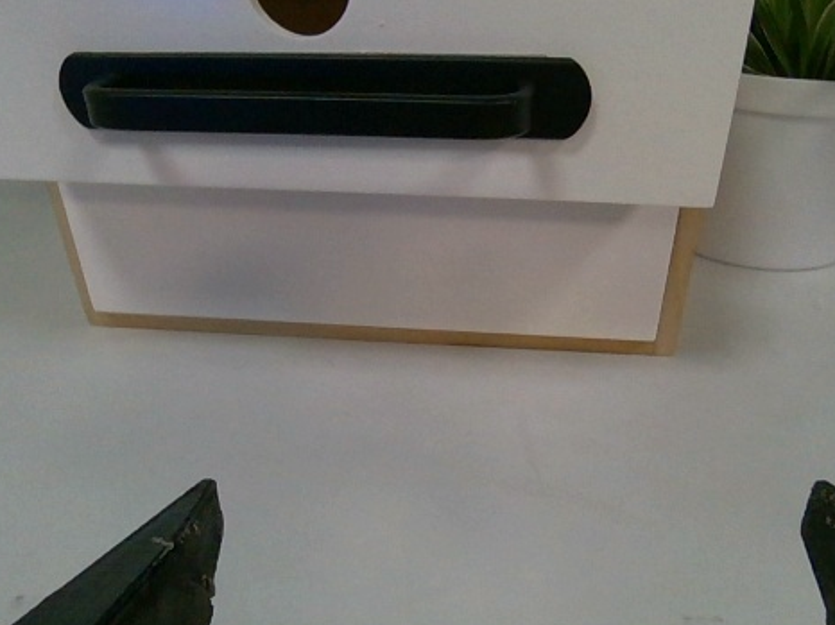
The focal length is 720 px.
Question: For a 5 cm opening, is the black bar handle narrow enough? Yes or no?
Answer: yes

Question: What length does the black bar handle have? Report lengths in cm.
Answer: 21.7 cm

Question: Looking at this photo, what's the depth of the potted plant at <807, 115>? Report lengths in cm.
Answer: 42.4 cm

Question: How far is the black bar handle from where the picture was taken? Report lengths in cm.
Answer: 27.1 cm

